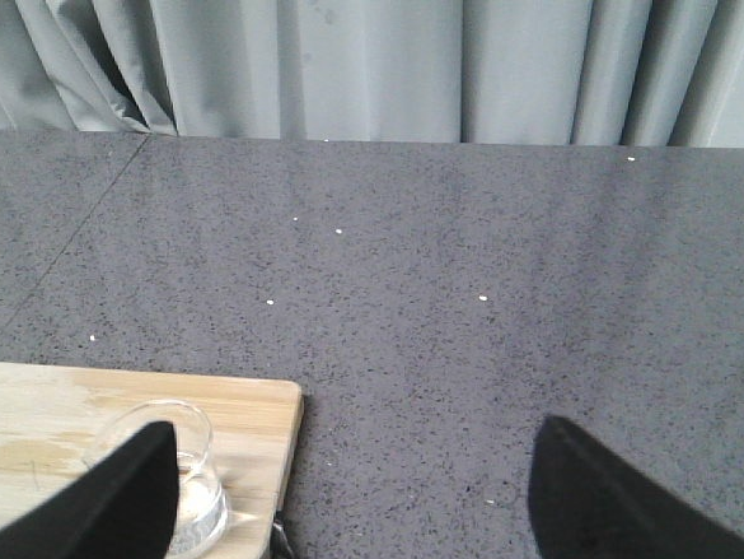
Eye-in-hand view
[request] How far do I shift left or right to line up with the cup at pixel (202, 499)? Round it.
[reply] left 7 cm
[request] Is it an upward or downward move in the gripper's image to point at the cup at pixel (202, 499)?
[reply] down
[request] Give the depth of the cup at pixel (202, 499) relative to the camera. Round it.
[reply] 28 cm
